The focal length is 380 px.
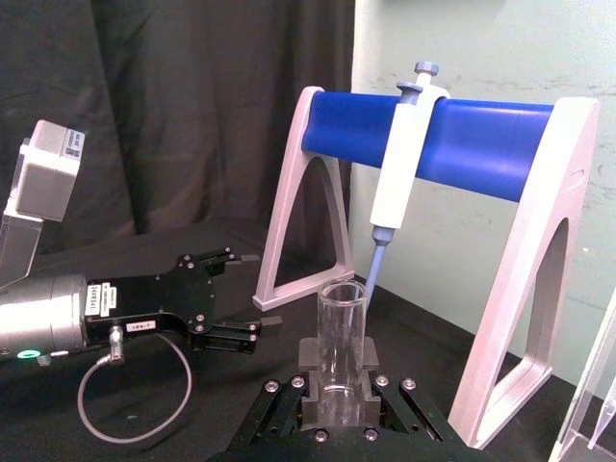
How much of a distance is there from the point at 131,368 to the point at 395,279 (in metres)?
0.69

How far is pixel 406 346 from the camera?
0.45 m

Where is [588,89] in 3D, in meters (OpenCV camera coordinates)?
(0.410, -0.208, 0.547)

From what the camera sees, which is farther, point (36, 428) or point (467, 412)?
point (36, 428)

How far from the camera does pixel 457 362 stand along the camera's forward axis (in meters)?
0.43

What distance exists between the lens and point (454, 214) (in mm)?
771

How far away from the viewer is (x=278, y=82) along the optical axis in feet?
2.49

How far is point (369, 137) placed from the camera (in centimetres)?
37.4

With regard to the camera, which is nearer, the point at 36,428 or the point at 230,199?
the point at 36,428

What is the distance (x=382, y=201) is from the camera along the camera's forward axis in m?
0.32

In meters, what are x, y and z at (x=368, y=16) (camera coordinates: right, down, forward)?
(0.127, -0.451, 0.789)

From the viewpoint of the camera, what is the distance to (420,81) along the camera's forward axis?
0.30 metres

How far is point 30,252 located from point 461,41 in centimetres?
71.2

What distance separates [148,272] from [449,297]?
0.62 metres

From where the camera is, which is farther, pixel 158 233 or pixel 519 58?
pixel 158 233

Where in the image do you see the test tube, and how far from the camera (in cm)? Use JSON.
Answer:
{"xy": [342, 332], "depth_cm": 13.8}

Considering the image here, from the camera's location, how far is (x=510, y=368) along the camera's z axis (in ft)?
1.32

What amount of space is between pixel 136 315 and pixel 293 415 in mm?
208
